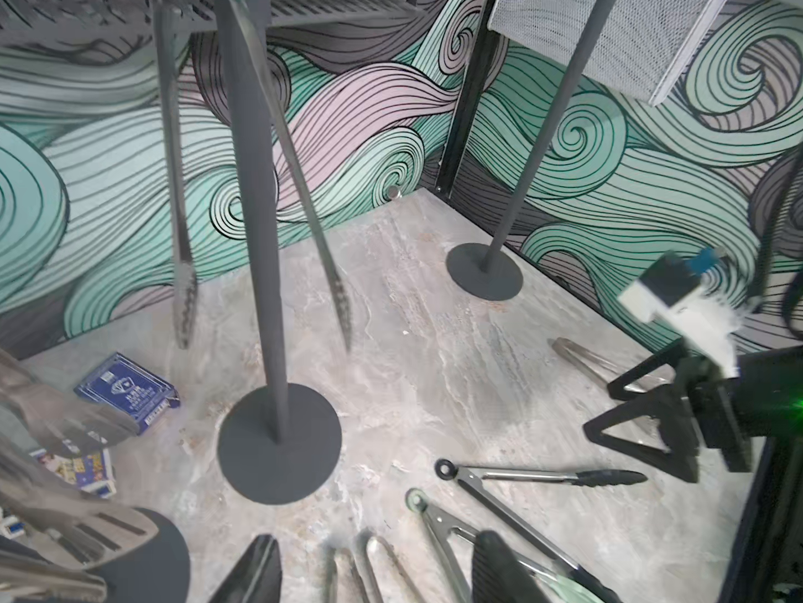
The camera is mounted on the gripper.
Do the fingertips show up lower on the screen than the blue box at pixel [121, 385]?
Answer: yes
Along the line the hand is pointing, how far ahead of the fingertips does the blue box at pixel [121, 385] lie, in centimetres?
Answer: roughly 30 centimetres
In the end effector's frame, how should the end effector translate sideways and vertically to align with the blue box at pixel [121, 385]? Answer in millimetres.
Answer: left: 295 millimetres and down: 158 millimetres
